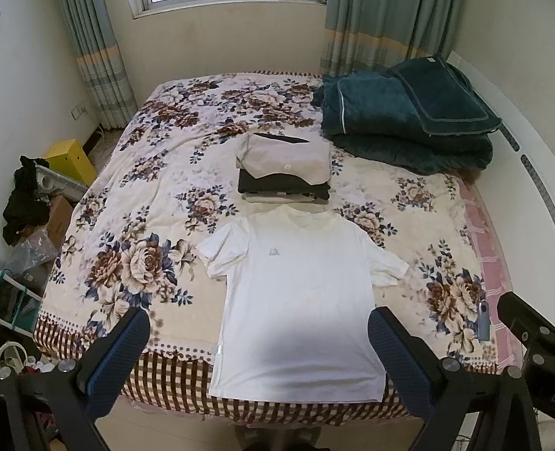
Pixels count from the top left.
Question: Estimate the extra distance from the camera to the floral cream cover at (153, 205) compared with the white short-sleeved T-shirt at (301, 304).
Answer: 16.3 cm

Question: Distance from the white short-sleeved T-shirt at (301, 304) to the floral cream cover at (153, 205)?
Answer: 58.6 cm

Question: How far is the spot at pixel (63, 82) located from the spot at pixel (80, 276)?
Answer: 157.9 cm

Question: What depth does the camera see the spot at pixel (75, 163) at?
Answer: 125.4 cm

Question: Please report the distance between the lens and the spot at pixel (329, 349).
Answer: 60.0 cm

